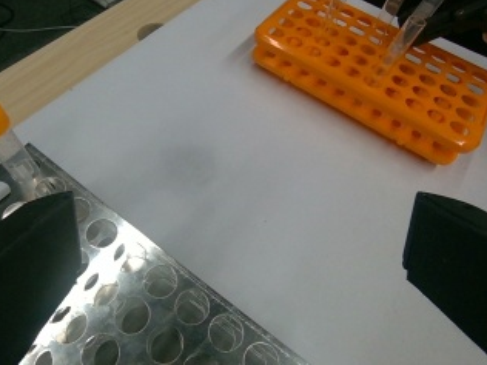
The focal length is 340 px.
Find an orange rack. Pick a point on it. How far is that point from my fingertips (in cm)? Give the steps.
Where the fingertips would meet: pixel (239, 202), depth: about 11.4 cm
Orange rack: pixel (426, 107), depth: about 32.1 cm
Ahead = object depth - fingertip depth = 32.1 - 11.4 = 20.7 cm
Right of the fingertips: about 19.8 cm
Down from the fingertips: about -7.8 cm
Straight-line distance = sqrt(ahead^2 + right^2 + down^2) = sqrt(20.7^2 + 19.8^2 + (-7.8)^2) = 29.7 cm
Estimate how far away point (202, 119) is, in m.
0.349
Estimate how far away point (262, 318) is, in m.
0.257
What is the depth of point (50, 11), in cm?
143.4
